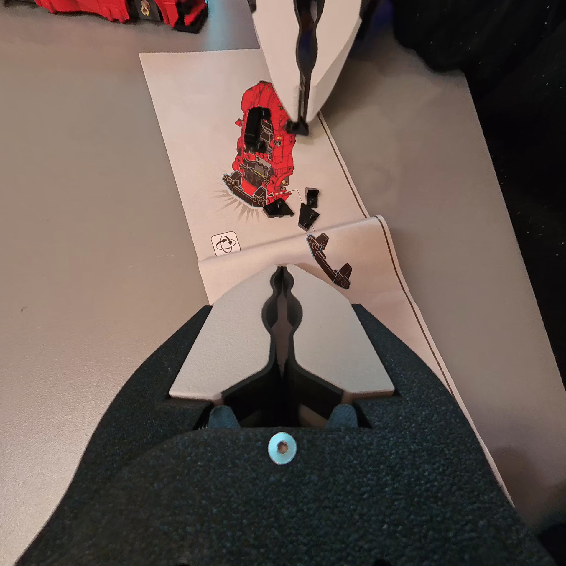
Straight-line distance, the surface at [360, 273] to the surface at [548, 431]: 15.9 cm.
The surface at [323, 67] appears at a camera distance of 14.3 cm.
The distance between the camera and the surface at [63, 485] comes out to 11.1 cm.
Of the surface at [26, 457] and the surface at [268, 148], nearest the camera position is the surface at [26, 457].
The surface at [180, 367] lies at roughly 7.2 cm from the camera.
The surface at [548, 431] appears at a camera distance of 15.4 cm.
